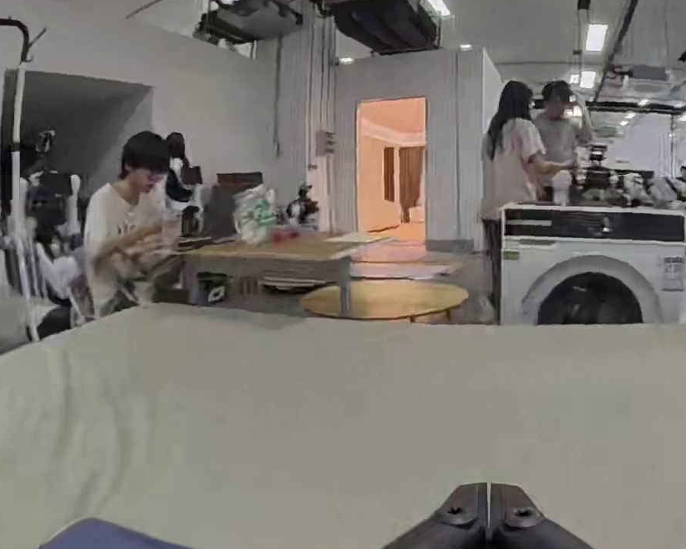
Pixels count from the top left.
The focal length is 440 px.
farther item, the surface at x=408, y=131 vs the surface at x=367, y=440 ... surface at x=408, y=131
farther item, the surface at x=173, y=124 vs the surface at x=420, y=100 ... surface at x=420, y=100
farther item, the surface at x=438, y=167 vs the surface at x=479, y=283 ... surface at x=438, y=167
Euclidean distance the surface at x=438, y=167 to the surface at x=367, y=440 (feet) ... 20
